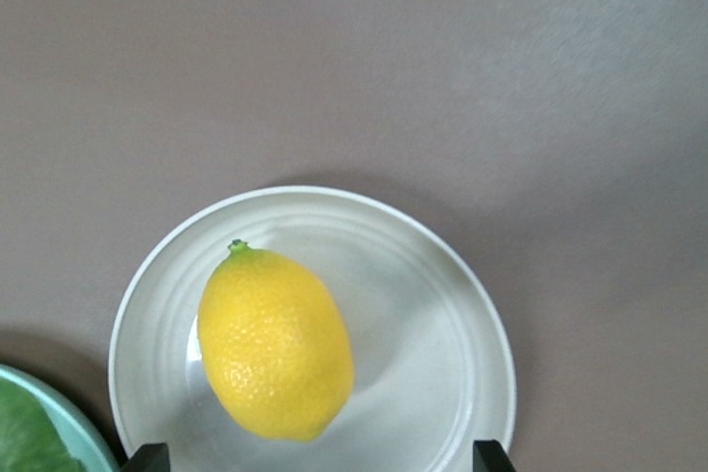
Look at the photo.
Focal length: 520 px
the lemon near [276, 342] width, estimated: 76 mm.
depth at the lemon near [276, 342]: 207 mm.
